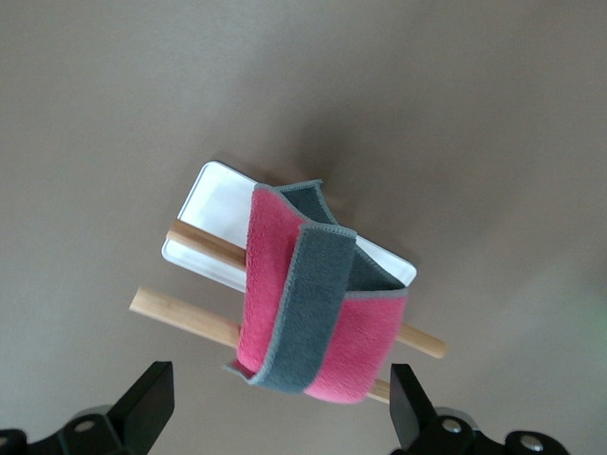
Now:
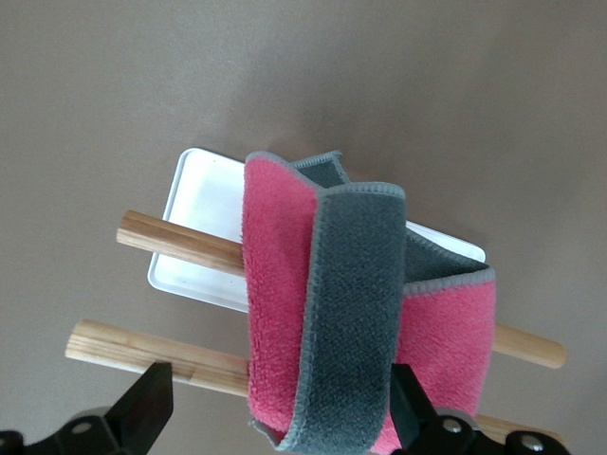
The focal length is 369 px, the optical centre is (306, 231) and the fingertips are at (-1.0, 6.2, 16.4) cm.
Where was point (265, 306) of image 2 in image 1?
[256, 294]
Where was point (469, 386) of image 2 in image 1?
[375, 360]
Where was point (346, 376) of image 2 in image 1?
[300, 344]
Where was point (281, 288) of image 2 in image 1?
[267, 284]
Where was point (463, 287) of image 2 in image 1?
[383, 299]
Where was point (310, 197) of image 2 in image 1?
[295, 223]
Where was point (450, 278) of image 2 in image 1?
[376, 292]
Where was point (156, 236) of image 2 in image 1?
[191, 238]
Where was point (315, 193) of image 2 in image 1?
[299, 223]
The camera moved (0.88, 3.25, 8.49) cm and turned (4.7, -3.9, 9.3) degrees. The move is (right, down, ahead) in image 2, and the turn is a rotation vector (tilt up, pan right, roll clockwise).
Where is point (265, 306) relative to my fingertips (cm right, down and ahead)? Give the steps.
Match in image 1: (256, 294)
Lens distortion: small
With the camera's turn undone = (256, 294) rotated by (-4.7, 3.9, -9.3) degrees = (294, 330)
Disparity in x = 294 - 265 = 29 px
Pixels from centre = 294 - 306 = -12 px
Depth = (focal length × move right - pixels from centre × move ahead) / disparity = (369 × 0.88 - (-12) × 8.49) / 29 = (324.72 - (-101.88)) / 29 = 426.6 / 29 = 14.7 cm
Right of the camera = (x - centre x) × depth / focal length = (265 - 306) × 14.7 / 369 = -1.6 cm
Down from the camera = (y - centre y) × depth / focal length = (306 - 231) × 14.7 / 369 = 3.0 cm
Offset = (right, down, depth) - fingertips = (-1.6, 3.0, 14.7) - (-1.0, 6.2, 16.4) = (-0.6, -3.2, -1.7) cm
Between the fingers? no
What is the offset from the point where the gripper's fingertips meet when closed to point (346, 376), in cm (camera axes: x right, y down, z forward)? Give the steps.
Match in image 1: (300, 344)
Lens distortion: small
With the camera's turn undone = (300, 344) rotated by (-4.7, 3.9, -9.3) degrees = (347, 376)
Disparity in x = 347 - 346 = 1 px, too small to triangulate
Estimated depth ≈ 14.2 cm
Right of the camera = (x - centre x) × depth / focal length = (346 - 306) × 14.2 / 369 = 1.5 cm
Down from the camera = (y - centre y) × depth / focal length = (376 - 231) × 14.2 / 369 = 5.6 cm
Offset = (right, down, depth) - fingertips = (1.5, 5.6, 14.2) - (-1.0, 6.2, 16.4) = (2.5, -0.6, -2.2) cm
Between the fingers? maybe
